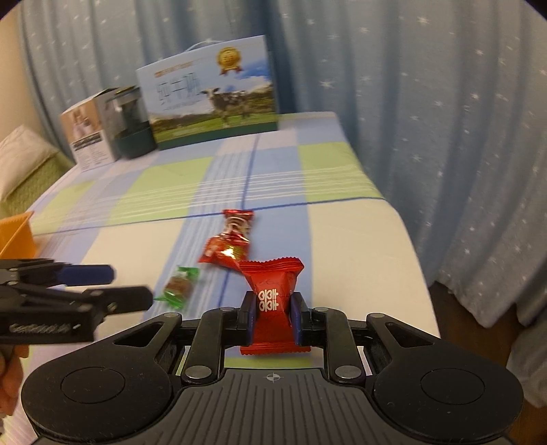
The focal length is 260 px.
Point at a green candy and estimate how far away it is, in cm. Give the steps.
Pixel: (178, 284)
Endpoints: (169, 278), (190, 294)
Apparent size = sqrt((190 - 169)^2 + (294 - 278)^2) = 26 px
Physical size ≈ 2.3 cm
Depth = focal length * physical size / apparent size = 260 * 2.3 / 26 = 23.0 cm
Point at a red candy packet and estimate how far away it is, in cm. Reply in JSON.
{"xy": [272, 301], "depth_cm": 13.9}
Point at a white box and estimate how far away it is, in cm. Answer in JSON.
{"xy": [89, 134], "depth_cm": 48.3}
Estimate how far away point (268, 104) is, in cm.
45.5
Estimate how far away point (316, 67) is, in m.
0.541
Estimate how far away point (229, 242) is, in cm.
24.2
